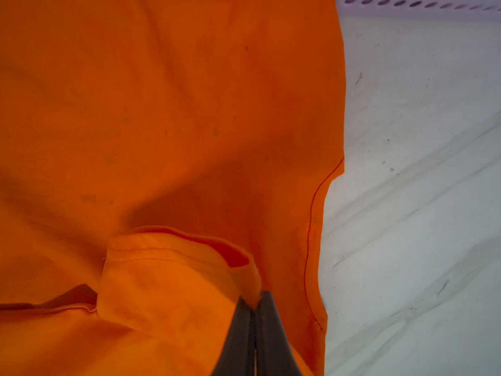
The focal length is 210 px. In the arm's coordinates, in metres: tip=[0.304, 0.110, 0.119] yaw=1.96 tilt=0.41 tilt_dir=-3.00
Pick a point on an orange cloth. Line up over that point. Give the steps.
Orange cloth: pixel (147, 112)
Where the gripper would land: (243, 234)
Gap right in the picture ≈ -0.080 m
Gap up in the picture ≈ 0.099 m
Picture right, in the arm's axes = (cos(yaw), sin(yaw)) = (cos(1.96), sin(1.96)) = (-0.379, 0.925)
Picture up, in the arm's axes = (-sin(yaw), cos(yaw)) = (-0.925, -0.379)
Move = gap right · picture right + gap up · picture up = -0.080 · (-0.379, 0.925) + 0.099 · (-0.925, -0.379) = (-0.061, -0.112) m
New position = tip + move = (0.304, 0.110) + (-0.061, -0.112) = (0.243, -0.002) m
Length of the move = √((-0.061)² + (-0.112)²) = 0.128 m
Lined up already (within 0.02 m)? 0.128 ≥ 0.02, so no
